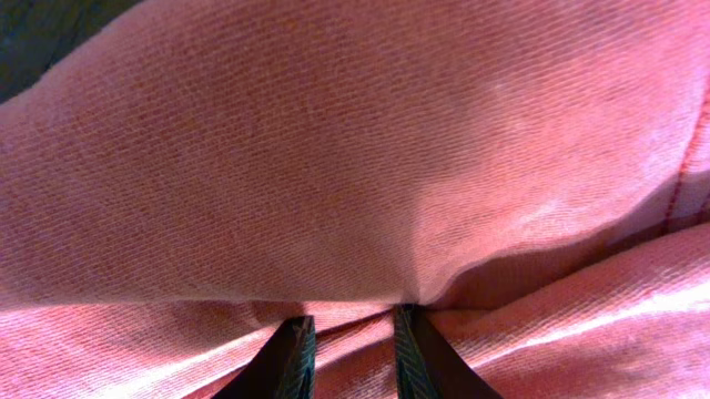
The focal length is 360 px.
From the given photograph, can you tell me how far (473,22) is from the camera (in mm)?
57

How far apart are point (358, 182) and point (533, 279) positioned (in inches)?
2.25

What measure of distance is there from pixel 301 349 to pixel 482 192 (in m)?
0.05

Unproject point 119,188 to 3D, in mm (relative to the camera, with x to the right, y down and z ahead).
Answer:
(-43, -2, 66)

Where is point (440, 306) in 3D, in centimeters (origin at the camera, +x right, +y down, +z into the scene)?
(2.4, 2.9, 9.6)

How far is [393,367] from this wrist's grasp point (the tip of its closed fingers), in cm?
1.6

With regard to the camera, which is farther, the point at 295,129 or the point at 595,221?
the point at 595,221

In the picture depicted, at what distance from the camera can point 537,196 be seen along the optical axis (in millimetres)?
77

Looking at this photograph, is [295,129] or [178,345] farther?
[178,345]

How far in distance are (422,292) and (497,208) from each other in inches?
1.10

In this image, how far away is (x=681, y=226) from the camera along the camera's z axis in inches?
3.51

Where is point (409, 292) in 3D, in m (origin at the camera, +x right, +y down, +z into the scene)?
(0.014, 0.023, 0.088)

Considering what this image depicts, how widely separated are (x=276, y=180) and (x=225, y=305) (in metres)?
0.04

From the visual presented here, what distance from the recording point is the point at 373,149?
0.217 feet

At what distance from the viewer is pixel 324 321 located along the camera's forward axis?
3.56 inches

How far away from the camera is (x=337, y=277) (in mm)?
81

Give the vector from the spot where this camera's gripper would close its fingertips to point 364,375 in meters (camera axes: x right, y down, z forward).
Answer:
(0.004, 0.013, 0.002)

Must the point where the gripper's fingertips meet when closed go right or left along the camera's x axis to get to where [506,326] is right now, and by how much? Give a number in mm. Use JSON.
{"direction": "right", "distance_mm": 39}

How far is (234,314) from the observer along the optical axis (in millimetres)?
87

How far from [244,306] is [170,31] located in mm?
61

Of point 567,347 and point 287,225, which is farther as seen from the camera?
point 567,347

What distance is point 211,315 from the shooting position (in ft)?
0.28

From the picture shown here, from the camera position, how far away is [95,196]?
0.07 meters

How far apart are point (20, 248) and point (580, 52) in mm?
107
